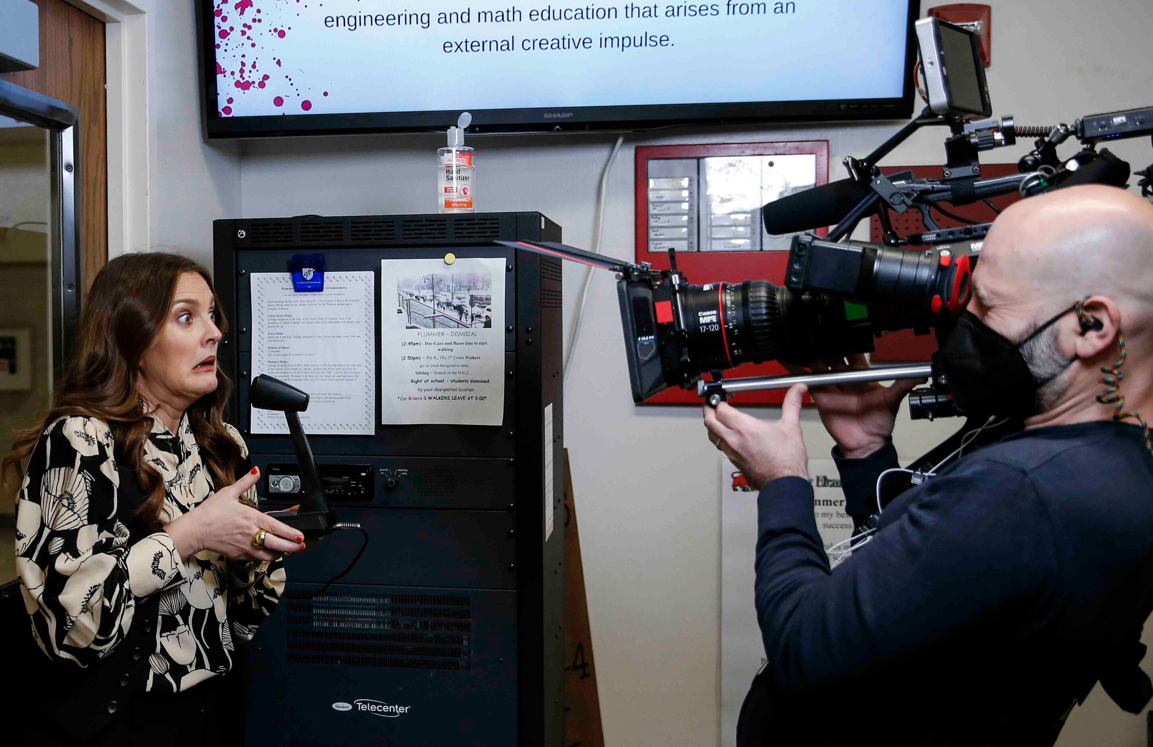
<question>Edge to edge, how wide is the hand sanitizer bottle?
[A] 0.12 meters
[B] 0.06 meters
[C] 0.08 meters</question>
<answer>B</answer>
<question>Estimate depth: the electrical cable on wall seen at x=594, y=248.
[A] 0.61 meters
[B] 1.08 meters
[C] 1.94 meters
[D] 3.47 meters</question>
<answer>C</answer>
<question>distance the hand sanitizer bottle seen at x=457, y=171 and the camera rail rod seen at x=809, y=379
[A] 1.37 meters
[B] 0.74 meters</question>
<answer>B</answer>
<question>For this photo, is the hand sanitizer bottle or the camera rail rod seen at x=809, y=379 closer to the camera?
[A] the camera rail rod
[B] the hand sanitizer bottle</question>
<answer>A</answer>
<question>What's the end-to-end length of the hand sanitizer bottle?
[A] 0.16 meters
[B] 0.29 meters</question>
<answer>A</answer>
